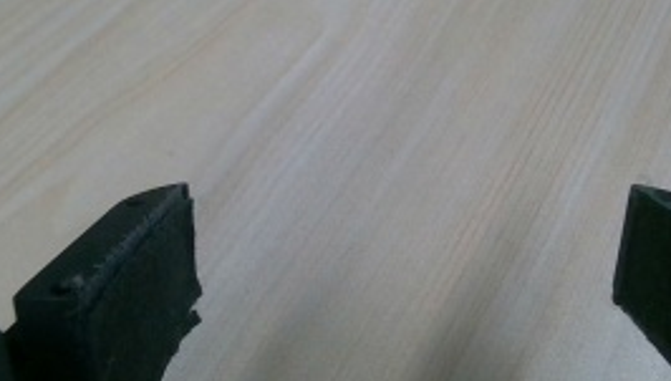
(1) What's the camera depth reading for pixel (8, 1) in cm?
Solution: 18.3 centimeters
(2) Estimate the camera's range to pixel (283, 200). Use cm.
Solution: 14.7 centimeters
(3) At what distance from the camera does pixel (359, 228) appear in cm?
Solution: 14.3 centimeters
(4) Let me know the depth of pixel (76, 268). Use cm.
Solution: 6.8 centimeters
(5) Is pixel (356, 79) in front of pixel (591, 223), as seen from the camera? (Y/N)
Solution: N
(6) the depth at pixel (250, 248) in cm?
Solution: 14.1 centimeters
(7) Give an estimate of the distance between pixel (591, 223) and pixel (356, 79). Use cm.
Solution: 7.8 centimeters
